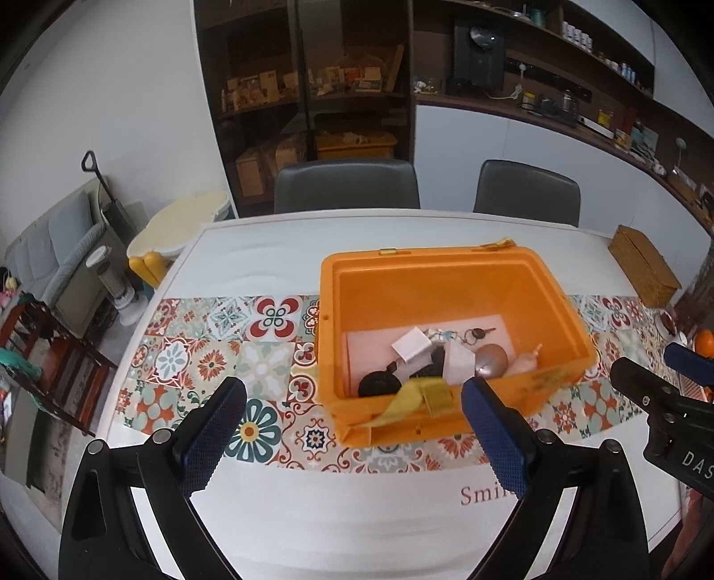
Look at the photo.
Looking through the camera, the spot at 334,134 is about 47.2 inches away.
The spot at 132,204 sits 55.5 inches from the camera.
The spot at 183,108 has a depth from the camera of 40.0 inches.
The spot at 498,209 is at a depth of 26.2 inches.
